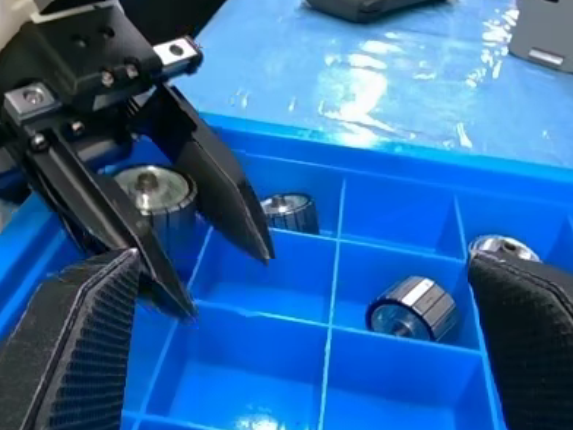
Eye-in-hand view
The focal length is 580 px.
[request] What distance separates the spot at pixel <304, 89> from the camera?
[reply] approx. 455 mm
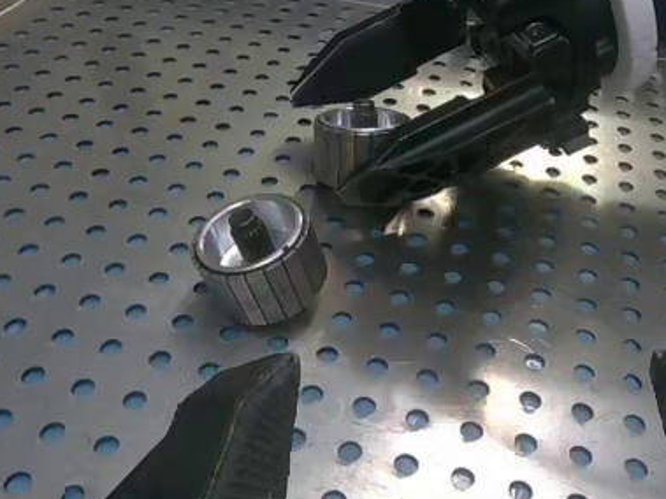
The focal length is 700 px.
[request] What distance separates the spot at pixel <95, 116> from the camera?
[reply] approx. 290 mm
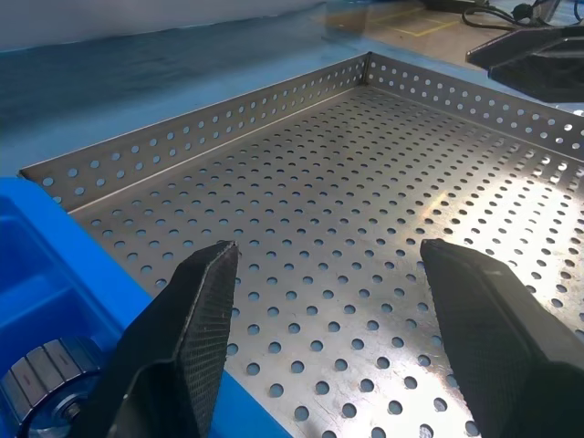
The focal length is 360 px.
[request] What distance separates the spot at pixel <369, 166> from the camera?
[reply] approx. 304 mm
